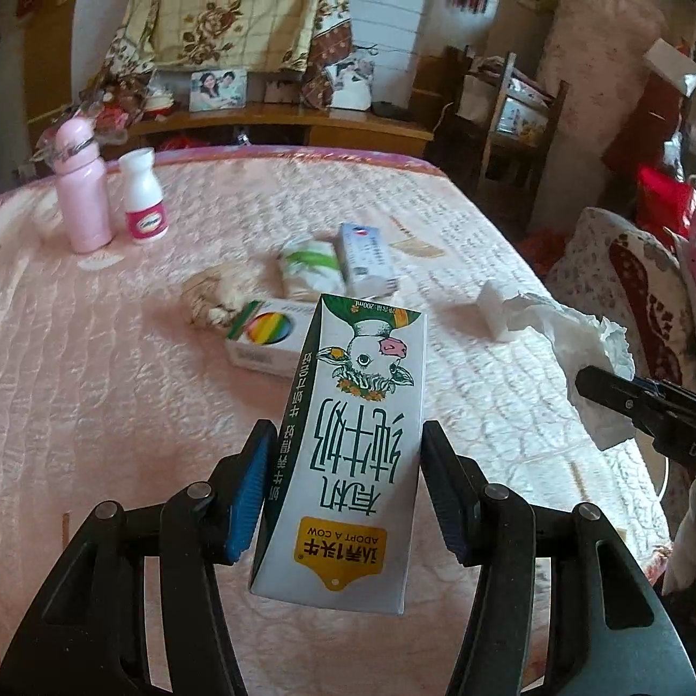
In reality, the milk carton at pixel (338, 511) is 4.4 cm wide.
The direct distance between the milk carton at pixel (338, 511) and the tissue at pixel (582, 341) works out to 14.9 cm.
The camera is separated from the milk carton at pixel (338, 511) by 8.9 cm.
